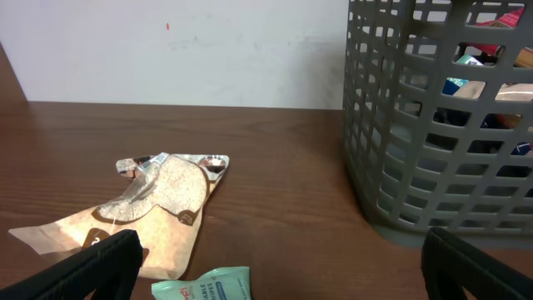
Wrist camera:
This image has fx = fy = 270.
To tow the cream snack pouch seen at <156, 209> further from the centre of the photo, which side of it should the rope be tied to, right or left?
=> left
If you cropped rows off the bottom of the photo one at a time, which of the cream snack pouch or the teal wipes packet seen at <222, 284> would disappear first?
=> the teal wipes packet
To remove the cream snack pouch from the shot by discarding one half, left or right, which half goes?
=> left
